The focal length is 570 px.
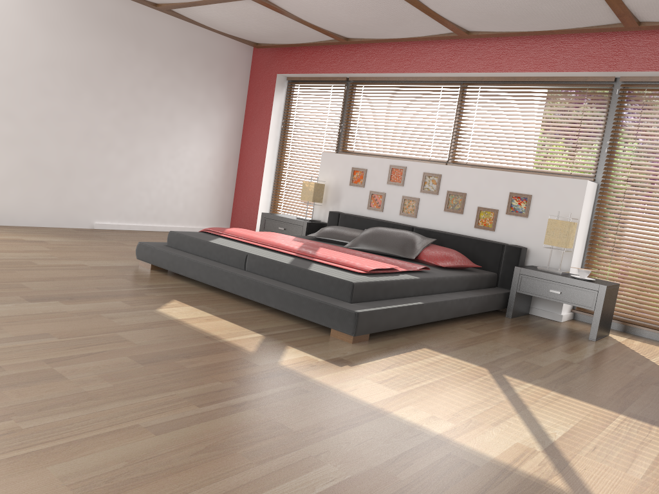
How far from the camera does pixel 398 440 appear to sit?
6.62ft

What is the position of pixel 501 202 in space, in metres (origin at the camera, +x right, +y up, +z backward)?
(1.55, 0.40, -5.15)

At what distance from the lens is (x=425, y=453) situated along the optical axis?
76.7 inches

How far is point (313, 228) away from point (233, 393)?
13.1 ft

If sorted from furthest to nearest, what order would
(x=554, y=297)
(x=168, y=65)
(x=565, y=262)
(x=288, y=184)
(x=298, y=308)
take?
(x=288, y=184), (x=168, y=65), (x=565, y=262), (x=554, y=297), (x=298, y=308)

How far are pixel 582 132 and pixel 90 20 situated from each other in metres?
4.84

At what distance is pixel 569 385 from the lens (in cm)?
300

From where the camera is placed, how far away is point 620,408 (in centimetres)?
274

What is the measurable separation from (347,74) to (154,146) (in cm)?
235

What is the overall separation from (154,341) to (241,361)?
44 centimetres

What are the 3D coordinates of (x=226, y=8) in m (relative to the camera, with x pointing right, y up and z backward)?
(-0.99, 2.28, -5.46)

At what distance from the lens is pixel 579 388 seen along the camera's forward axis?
2969 mm

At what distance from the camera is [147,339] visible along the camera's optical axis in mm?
2705

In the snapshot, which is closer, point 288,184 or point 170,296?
point 170,296

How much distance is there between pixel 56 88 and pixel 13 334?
386 cm

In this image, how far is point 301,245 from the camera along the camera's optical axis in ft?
14.3

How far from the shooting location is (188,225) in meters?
7.10

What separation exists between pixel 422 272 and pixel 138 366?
2.43 metres

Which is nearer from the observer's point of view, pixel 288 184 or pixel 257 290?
pixel 257 290

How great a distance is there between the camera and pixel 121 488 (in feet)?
4.85

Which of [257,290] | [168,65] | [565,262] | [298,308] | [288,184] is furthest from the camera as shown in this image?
[288,184]

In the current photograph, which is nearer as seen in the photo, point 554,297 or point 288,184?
point 554,297

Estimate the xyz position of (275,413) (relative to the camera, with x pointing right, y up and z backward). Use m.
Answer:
(-0.20, -0.61, -2.08)
